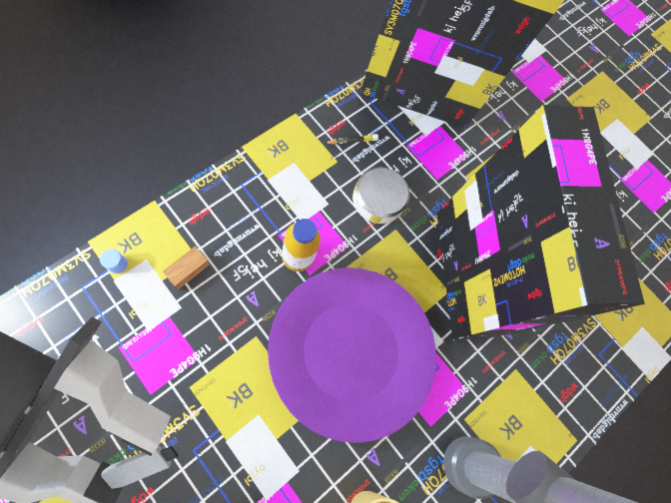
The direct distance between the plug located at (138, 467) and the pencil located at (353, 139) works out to 592 millimeters.
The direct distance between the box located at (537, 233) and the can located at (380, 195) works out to 265 millimeters.
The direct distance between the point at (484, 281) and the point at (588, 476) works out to 1324 millimeters.
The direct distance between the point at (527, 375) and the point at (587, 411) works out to 99 millimeters.
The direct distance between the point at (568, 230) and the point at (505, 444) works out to 362 millimeters.
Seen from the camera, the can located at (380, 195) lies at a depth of 676 millimeters.
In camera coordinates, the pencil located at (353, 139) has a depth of 728 millimeters.
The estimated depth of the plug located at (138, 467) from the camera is 243 millimeters.
